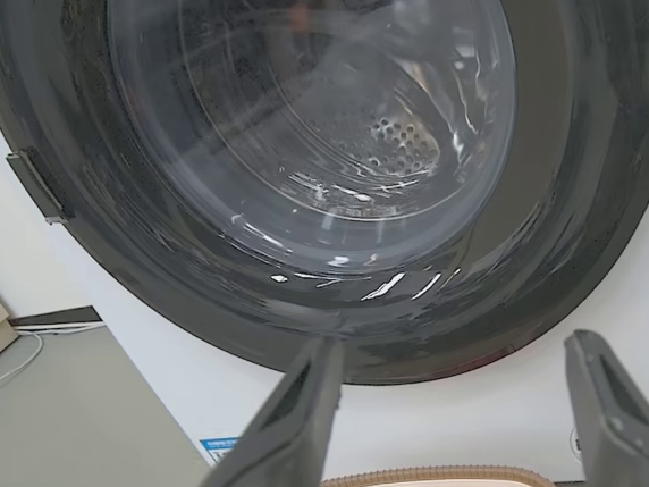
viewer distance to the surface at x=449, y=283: 42 cm
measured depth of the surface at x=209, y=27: 45 cm
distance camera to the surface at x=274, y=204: 50 cm
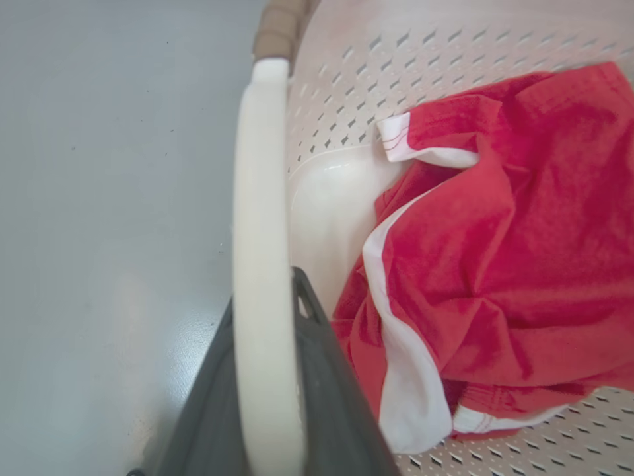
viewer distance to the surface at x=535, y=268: 18 cm
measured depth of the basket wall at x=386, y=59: 14 cm
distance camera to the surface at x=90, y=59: 21 cm
